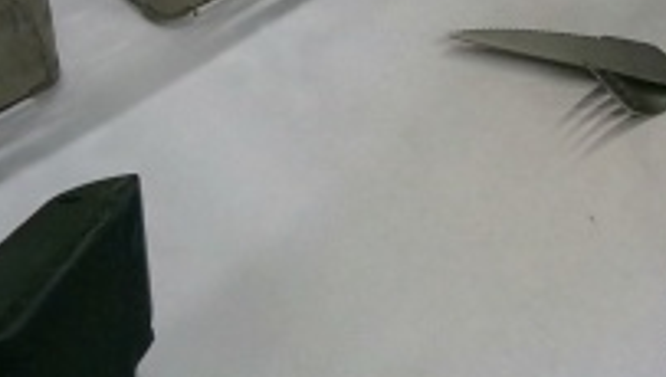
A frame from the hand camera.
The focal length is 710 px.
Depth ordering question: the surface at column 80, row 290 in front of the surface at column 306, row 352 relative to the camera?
yep
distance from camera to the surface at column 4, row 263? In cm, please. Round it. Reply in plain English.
8 centimetres, roughly.
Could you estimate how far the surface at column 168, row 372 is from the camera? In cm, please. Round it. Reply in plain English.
About 20 centimetres from the camera.
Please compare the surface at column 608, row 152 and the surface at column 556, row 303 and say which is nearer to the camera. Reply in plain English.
The surface at column 556, row 303, by the look of it.
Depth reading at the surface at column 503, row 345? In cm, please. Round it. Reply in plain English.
About 23 centimetres.
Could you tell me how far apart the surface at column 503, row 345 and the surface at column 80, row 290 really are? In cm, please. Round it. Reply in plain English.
I get 17 centimetres.
